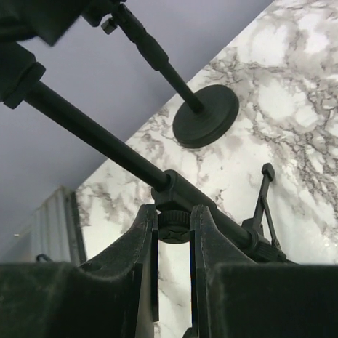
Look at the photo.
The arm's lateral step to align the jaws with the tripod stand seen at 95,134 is 0.037 meters left.
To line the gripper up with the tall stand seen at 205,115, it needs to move 0.028 meters right.
